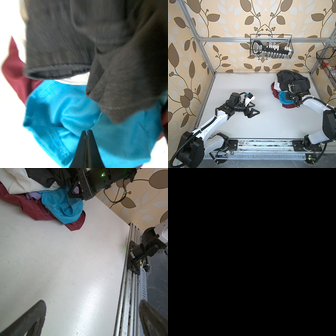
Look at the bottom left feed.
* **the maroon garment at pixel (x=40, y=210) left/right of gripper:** Left.
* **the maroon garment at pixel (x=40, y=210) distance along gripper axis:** 264 mm.
